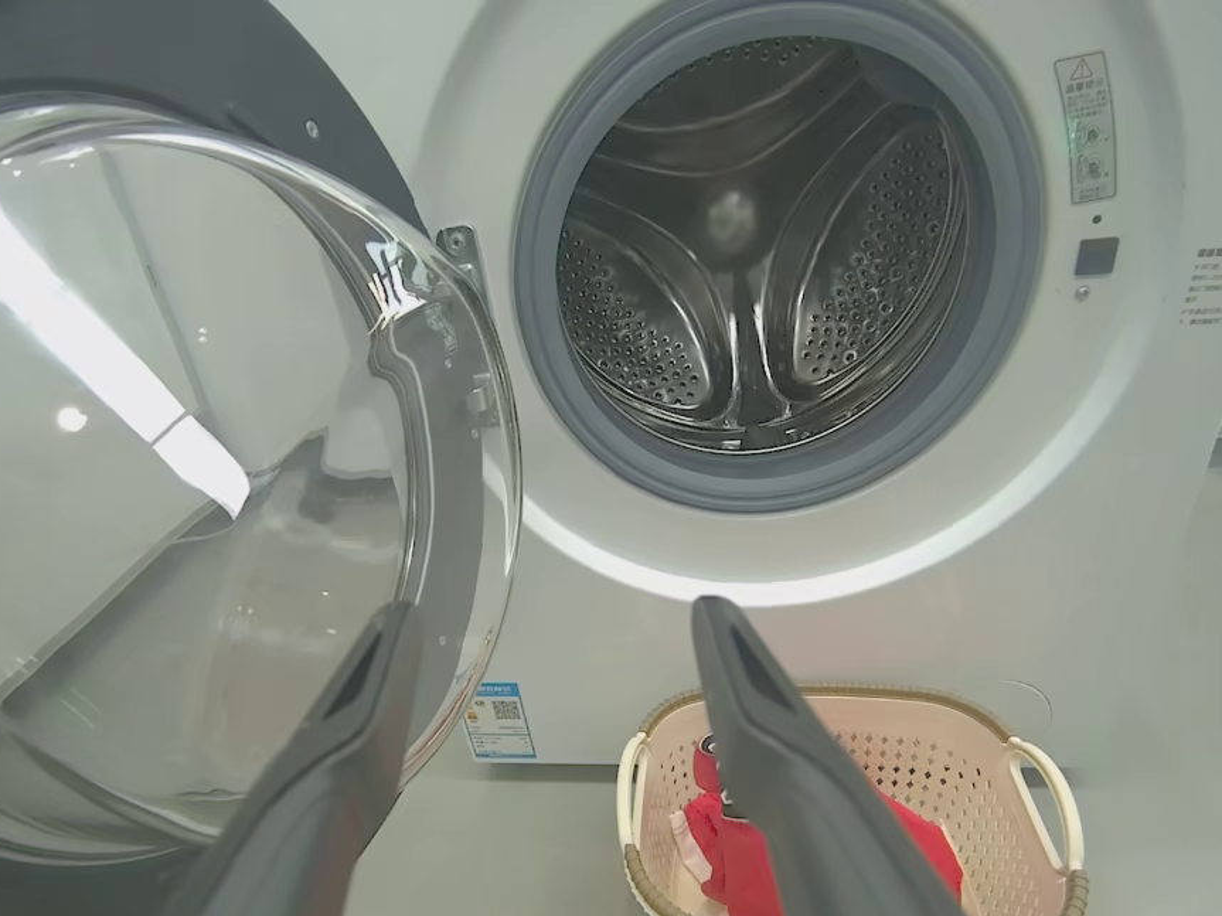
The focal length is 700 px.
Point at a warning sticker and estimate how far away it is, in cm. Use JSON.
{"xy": [1083, 75], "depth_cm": 35.0}
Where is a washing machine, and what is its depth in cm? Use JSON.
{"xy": [970, 164], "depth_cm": 39.1}
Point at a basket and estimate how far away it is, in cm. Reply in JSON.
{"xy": [932, 748], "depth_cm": 52.7}
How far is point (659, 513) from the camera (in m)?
0.531
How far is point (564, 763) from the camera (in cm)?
68.1
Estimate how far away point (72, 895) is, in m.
0.224
